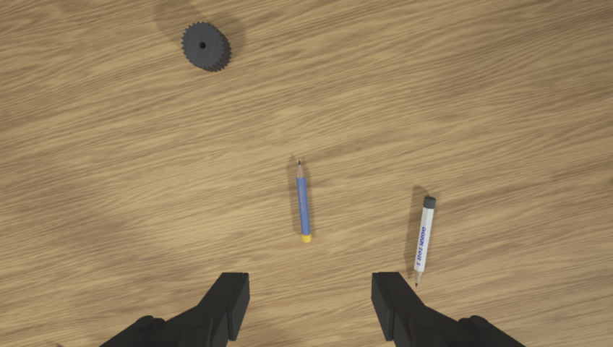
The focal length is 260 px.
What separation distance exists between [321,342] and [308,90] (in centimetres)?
28.6

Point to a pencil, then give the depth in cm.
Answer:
(303, 204), 25.3 cm

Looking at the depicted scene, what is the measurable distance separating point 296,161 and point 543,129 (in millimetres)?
238

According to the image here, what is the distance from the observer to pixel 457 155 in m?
0.249

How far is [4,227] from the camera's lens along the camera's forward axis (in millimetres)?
270

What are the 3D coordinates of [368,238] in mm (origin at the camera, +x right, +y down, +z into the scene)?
(66, 69, 271)

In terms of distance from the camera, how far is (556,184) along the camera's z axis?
0.256m

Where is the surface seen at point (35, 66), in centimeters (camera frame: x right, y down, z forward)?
(-24.6, -9.8, 23.2)

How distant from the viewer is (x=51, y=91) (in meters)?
0.238

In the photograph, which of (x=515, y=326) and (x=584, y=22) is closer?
(x=584, y=22)

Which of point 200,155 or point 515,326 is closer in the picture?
point 200,155

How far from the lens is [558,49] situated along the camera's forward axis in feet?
0.743

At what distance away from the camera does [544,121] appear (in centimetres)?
24.1

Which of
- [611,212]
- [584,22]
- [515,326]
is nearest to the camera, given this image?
[584,22]

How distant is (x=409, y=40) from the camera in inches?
8.87

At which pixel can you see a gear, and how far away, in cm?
(213, 50), 20.8 cm

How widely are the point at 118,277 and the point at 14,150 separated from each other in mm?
163

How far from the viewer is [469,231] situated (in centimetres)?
26.8

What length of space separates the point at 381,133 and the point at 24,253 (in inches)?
15.76
